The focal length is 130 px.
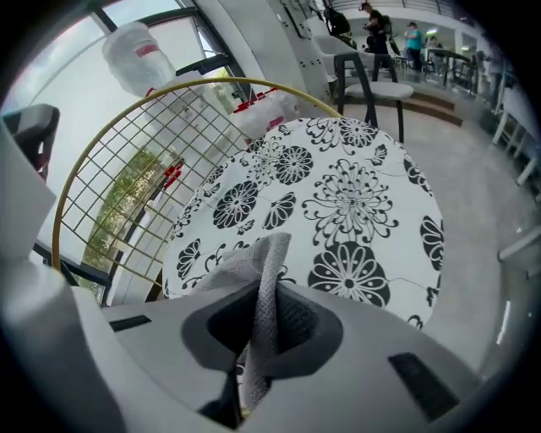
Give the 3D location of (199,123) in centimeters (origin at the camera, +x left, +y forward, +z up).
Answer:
(36.1, 53.9, 50.7)

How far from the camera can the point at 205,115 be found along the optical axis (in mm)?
534

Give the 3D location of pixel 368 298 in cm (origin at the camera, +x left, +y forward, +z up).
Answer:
(-10.6, 10.1, -8.4)

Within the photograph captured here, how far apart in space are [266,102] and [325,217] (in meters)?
1.285

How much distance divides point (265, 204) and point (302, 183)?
69 mm

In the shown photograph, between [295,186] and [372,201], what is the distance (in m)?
0.117

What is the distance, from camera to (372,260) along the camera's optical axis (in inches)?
4.55

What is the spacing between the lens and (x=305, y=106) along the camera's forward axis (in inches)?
42.61

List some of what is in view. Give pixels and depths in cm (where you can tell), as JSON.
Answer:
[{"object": "cloth", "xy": [259, 278]}, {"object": "seat", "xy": [356, 186], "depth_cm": 15.9}]

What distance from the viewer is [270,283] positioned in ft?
0.298

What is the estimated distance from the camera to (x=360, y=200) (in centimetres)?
15.0

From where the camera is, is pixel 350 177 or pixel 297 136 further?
pixel 297 136

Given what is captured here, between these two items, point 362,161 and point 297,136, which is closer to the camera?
point 362,161

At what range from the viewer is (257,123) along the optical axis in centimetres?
91.5

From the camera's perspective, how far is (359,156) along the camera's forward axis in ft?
0.537

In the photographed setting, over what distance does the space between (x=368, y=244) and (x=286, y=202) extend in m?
0.129

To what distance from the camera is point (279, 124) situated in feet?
3.467
